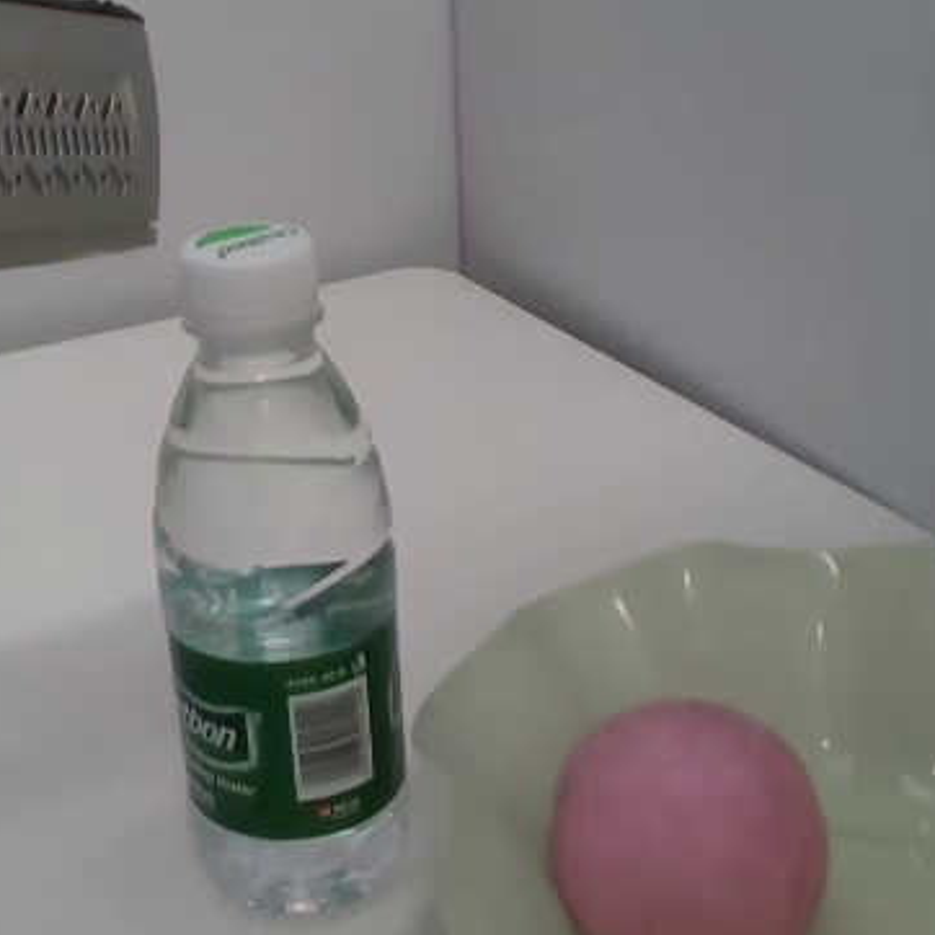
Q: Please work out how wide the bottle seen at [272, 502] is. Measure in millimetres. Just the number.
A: 58
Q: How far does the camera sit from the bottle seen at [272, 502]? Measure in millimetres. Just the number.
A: 372
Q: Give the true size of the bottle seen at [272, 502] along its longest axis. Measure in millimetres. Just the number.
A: 183
